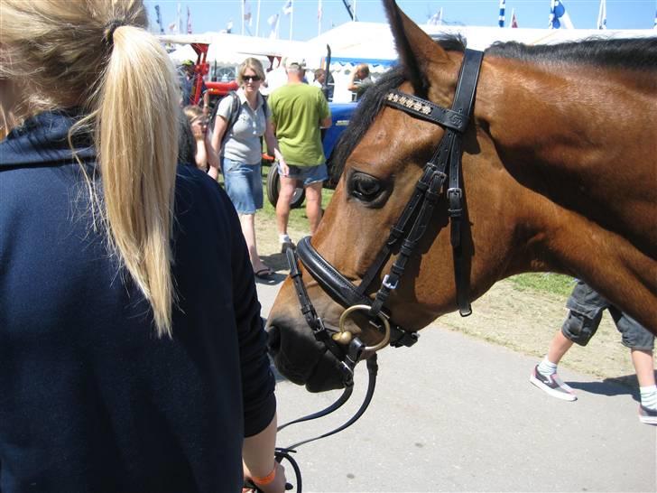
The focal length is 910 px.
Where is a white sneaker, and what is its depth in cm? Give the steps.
Pixel: (552, 386)
Edge pixels: (532, 373), (577, 398)
Size in the image = √((577 − 532)² + (398 − 373)²) = 51 px
Real size ≈ 24.0 cm
Depth = focal length × real size ÷ size in the image = 910 × 24.0 ÷ 51 = 428.2 cm
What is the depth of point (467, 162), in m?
2.285
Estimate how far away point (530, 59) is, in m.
2.314
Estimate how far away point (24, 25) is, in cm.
160.9
